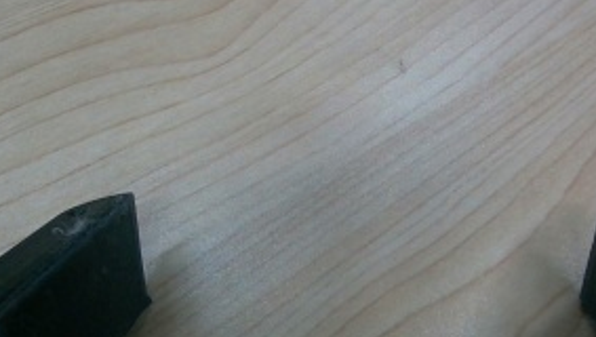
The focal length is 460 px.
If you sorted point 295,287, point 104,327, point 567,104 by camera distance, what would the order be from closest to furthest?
1. point 104,327
2. point 295,287
3. point 567,104

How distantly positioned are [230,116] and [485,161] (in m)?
0.064

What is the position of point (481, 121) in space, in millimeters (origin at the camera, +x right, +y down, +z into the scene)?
(46, -12, 114)

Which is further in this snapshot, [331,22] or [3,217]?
[331,22]

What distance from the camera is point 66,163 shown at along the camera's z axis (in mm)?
112

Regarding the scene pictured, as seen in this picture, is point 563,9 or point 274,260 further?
point 563,9

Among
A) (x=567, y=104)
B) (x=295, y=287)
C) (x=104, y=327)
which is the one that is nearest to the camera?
(x=104, y=327)

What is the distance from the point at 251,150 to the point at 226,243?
0.94 inches

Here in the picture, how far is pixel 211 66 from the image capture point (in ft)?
0.408

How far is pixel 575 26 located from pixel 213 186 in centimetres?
11.1

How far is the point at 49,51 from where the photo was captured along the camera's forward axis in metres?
0.128

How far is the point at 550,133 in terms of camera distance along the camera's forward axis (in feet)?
0.368

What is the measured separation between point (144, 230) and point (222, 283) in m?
0.022

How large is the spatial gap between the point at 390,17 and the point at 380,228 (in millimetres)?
64

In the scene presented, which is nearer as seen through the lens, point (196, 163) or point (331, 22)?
point (196, 163)

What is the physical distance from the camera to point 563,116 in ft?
0.375

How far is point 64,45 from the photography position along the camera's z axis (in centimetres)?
12.9

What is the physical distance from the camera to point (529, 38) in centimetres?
12.7

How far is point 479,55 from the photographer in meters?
0.124

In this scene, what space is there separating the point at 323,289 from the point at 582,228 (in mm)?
61

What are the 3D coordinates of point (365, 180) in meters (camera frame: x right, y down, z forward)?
(0.016, 0.003, 0.107)

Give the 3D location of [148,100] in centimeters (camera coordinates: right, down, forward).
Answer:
(-3.8, -1.7, 12.0)

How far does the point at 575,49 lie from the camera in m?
0.125
